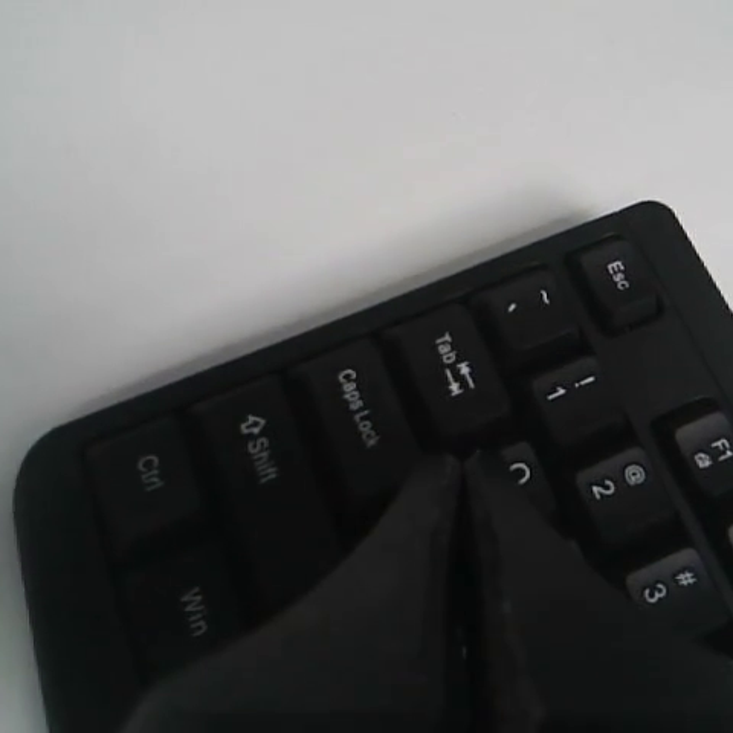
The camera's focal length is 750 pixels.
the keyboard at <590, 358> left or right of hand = right
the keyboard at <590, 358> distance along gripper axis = 0.03 m
